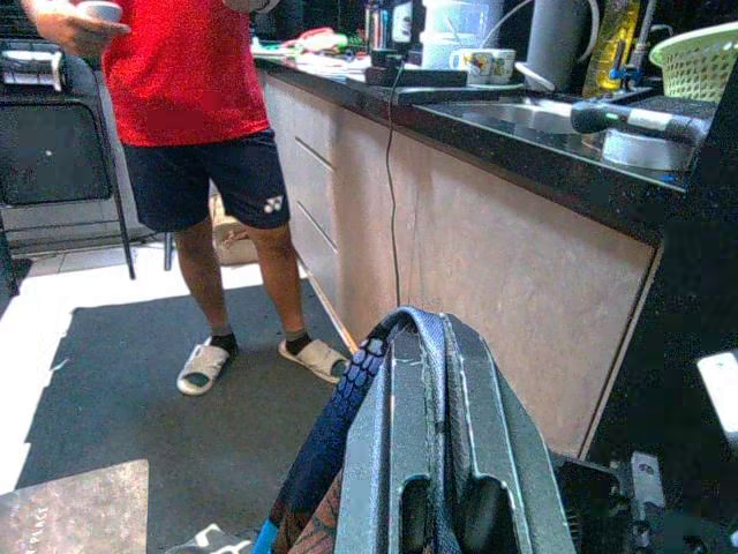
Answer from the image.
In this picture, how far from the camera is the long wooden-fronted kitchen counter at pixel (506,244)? The photo places the long wooden-fronted kitchen counter at pixel (506,244) at a depth of 69.8 centimeters.
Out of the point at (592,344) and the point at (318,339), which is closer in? Between the point at (318,339) and the point at (592,344), the nearer to the camera turns out to be the point at (592,344).
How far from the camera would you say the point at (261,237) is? The depth of the point at (261,237) is 115.7 centimeters.
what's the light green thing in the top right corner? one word Basket
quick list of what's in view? A person in a red shirt and dark shorts, a kitchen counter with a sink, a mug, a green basket, a bottle of yellow liquid, a dark floor mat and part of the gripper.
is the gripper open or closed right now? The gripper looks closed, with its fingers together.
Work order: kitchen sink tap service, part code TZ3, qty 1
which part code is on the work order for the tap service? The part code is TZ3.
